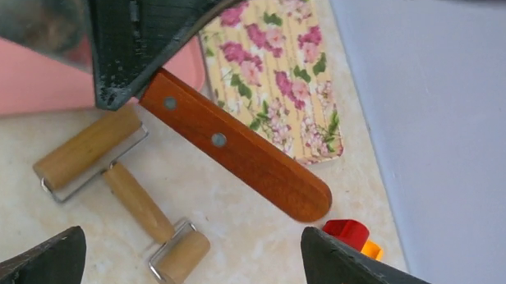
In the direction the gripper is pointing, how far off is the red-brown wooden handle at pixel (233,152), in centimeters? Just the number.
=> 5.2
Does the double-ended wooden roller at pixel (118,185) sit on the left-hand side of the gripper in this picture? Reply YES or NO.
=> YES
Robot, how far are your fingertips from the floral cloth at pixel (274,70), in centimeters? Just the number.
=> 39.2
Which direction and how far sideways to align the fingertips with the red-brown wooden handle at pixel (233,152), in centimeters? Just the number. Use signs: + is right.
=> 1.9
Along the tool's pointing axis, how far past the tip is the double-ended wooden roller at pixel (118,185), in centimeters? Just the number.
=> 13.7
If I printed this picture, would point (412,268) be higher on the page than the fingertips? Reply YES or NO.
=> NO
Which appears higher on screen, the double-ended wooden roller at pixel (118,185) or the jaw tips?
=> the double-ended wooden roller at pixel (118,185)
